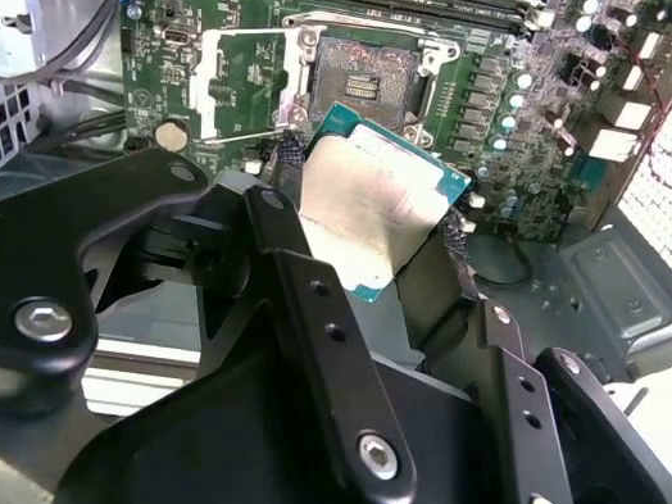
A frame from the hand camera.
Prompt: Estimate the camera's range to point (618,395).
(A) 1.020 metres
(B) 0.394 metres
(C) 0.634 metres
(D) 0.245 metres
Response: (D) 0.245 metres

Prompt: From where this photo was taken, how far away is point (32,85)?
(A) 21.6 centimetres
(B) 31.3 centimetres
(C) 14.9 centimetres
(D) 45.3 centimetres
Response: (B) 31.3 centimetres

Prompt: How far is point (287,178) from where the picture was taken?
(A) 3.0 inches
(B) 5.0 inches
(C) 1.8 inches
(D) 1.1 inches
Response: (B) 5.0 inches

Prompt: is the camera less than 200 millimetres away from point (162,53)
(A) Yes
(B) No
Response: (B) No

